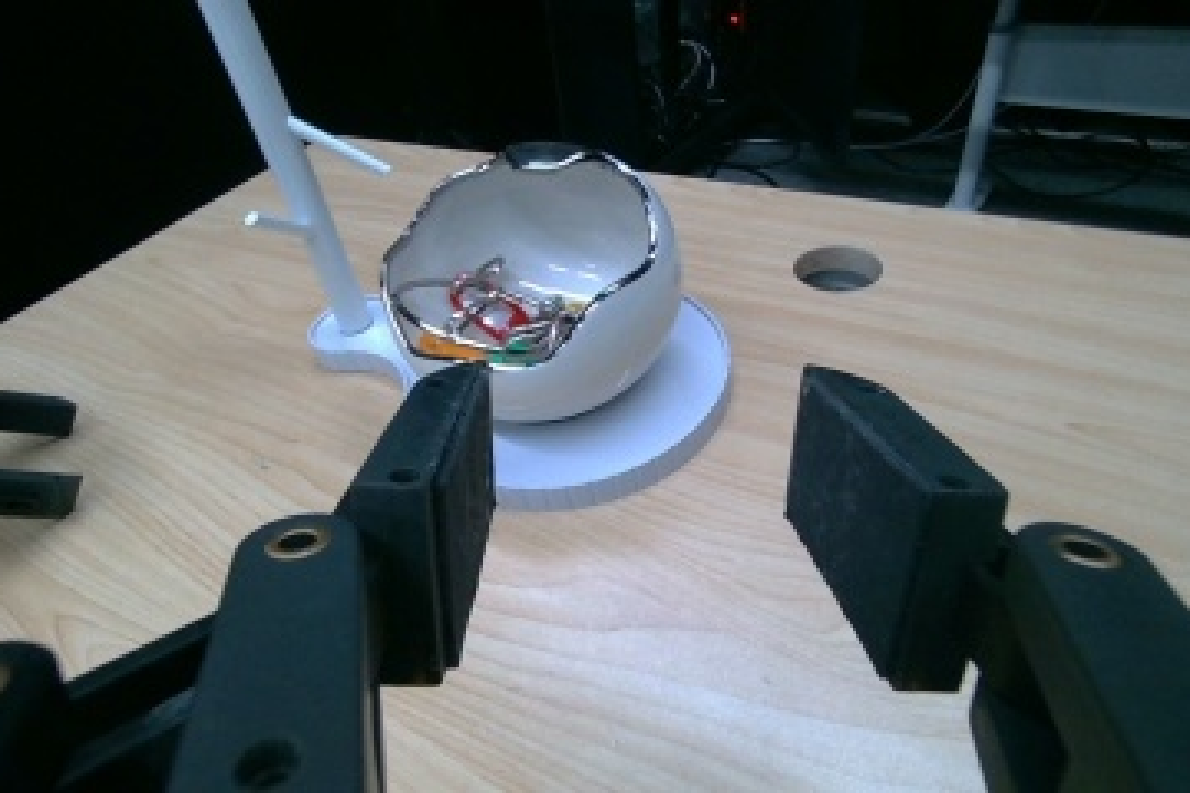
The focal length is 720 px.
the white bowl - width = 12.4 cm
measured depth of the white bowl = 38.0 cm
